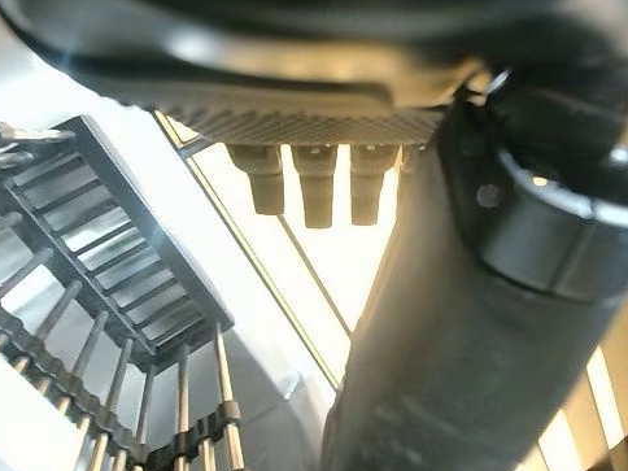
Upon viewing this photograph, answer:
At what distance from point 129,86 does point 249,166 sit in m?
0.061

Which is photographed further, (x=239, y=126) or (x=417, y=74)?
(x=239, y=126)

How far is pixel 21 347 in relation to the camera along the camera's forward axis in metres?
0.221

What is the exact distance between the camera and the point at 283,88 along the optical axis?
6.0cm

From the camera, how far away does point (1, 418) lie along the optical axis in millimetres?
183

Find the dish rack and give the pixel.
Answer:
(92, 353)

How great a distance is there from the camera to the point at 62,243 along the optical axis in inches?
13.41

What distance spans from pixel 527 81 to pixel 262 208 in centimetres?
10.9

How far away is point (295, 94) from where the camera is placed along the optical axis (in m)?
0.061

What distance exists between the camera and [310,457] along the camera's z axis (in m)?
0.360

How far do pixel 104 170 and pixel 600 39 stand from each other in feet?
1.148

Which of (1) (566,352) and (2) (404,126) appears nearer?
(1) (566,352)

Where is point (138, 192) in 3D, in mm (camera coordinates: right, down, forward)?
(-142, -34, 343)

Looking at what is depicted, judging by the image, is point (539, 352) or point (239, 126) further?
point (239, 126)

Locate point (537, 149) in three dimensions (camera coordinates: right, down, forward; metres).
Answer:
(0.029, -0.011, 0.049)

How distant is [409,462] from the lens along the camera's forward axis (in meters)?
0.068

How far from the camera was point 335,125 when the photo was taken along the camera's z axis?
0.074 m
